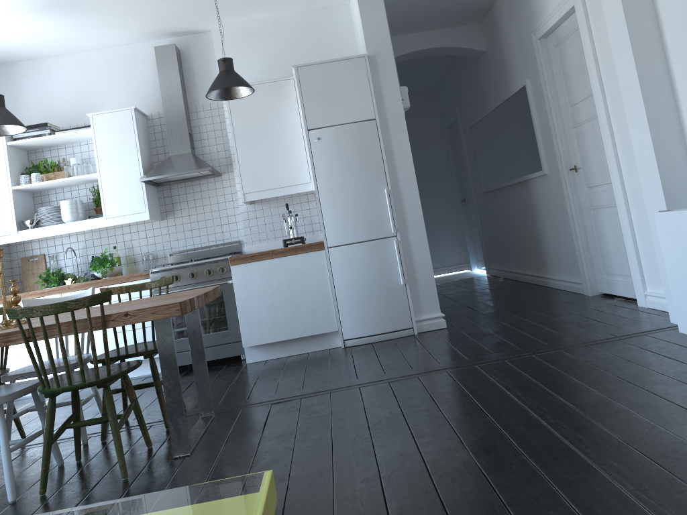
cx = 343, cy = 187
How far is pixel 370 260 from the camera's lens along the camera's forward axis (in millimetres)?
4825

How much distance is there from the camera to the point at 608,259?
4911mm

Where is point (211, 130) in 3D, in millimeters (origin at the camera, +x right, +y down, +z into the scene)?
(-1284, -552, 5755)

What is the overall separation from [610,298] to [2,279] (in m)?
4.45

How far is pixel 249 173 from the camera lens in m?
5.20

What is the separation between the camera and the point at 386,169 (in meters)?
4.92

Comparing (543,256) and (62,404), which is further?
(543,256)

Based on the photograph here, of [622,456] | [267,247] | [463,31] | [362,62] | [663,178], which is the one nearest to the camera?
[622,456]

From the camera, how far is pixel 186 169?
521cm

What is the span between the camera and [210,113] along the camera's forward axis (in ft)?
18.9

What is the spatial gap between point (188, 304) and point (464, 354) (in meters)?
1.91

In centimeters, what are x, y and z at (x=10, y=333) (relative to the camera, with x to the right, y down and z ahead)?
(-149, 66, 264)

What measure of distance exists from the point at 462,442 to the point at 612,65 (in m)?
3.05

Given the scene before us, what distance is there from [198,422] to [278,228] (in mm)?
2466

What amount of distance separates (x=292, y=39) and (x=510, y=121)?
2.55 m

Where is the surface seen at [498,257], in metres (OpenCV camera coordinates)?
(2.07, 0.94, 7.89)

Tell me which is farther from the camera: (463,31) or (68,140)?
(463,31)

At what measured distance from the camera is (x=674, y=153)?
3.56m

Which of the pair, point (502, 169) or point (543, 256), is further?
point (502, 169)

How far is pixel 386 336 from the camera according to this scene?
15.7 feet

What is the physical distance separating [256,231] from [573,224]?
2885mm

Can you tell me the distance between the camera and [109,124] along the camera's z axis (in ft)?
17.6

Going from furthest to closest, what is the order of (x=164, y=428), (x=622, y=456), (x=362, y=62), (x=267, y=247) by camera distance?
(x=267, y=247) > (x=362, y=62) > (x=164, y=428) > (x=622, y=456)
